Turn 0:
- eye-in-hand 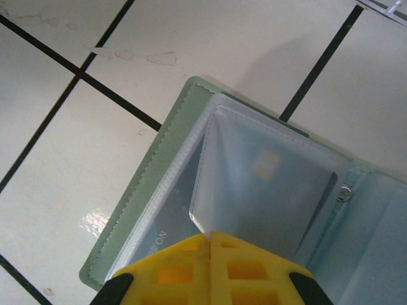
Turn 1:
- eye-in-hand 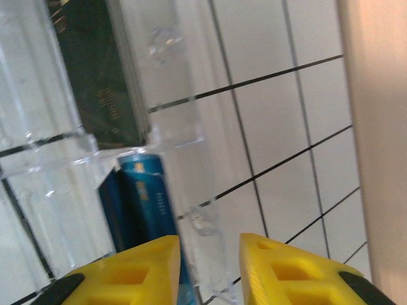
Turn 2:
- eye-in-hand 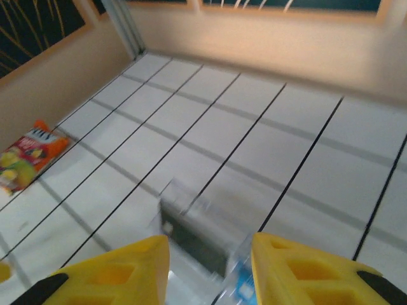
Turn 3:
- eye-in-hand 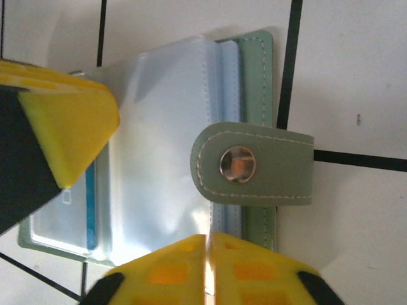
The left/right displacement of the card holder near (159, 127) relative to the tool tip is 2.0 centimeters left.
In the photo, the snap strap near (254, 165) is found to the right of the gripper.
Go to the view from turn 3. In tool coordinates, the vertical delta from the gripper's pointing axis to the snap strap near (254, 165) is 3.8 centimeters up.
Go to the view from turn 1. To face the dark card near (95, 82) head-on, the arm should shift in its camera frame up.
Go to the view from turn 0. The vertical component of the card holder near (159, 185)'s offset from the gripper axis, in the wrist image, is 1.0 centimeters up.
